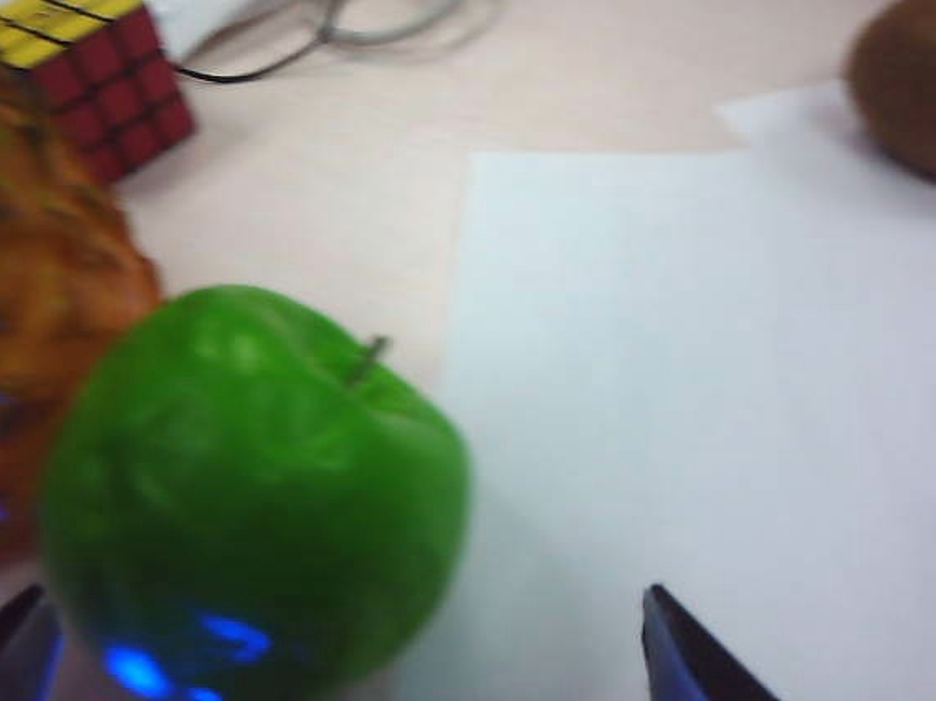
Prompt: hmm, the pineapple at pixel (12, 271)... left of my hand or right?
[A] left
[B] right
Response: [A]

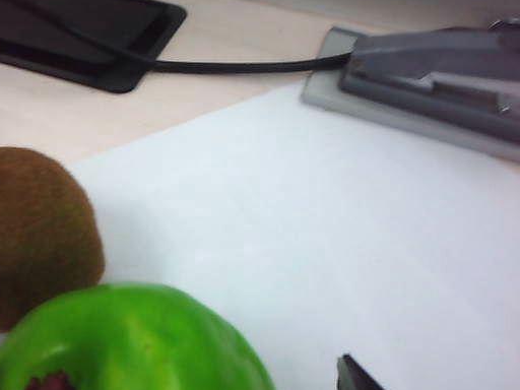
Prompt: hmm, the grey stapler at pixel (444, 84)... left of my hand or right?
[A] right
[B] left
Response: [A]

